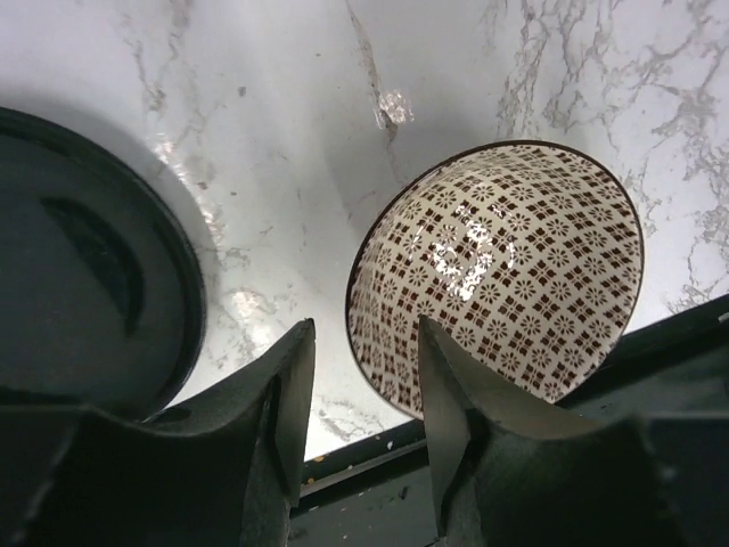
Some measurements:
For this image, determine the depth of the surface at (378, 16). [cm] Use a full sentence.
Looking through the camera, the surface at (378, 16) is about 17.8 cm away.
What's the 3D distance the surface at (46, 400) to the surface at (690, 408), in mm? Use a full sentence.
Going straight from the surface at (46, 400) to the surface at (690, 408) covers 371 mm.
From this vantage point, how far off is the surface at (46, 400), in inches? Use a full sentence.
Along the camera's viewing axis, the surface at (46, 400) is 8.0 in out.
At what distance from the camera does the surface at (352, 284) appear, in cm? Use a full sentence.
From where the picture was taken, the surface at (352, 284) is about 15.0 cm away.
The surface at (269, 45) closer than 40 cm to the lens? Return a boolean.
True
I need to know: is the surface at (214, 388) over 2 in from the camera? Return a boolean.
True
